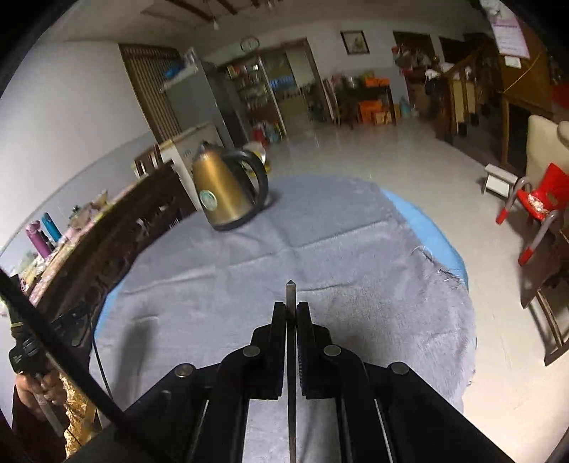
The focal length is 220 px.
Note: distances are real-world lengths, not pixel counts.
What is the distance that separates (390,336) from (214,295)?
1.019 ft

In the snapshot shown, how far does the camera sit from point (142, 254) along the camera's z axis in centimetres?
63.4

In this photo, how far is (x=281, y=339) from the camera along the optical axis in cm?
8.7

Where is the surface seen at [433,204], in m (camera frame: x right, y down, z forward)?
(1.040, -0.335, 1.295)

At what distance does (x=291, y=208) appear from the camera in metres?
0.541

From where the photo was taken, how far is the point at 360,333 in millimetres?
261

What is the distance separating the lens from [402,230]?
1.214ft

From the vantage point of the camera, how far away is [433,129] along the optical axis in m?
2.505

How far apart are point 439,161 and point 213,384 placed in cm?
248.2

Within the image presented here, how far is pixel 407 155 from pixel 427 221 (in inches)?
83.87

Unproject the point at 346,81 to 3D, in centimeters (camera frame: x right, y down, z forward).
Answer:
(96.6, -281.9, 273.4)

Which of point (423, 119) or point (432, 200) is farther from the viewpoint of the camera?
point (423, 119)

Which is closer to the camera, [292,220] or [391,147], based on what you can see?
[292,220]

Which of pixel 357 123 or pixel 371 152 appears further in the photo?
pixel 357 123

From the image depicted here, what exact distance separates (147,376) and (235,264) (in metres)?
0.292

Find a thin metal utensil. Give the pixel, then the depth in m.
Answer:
(290, 295), 0.119 m

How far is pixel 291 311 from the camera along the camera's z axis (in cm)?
11.7

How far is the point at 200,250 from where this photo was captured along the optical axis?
0.525 metres
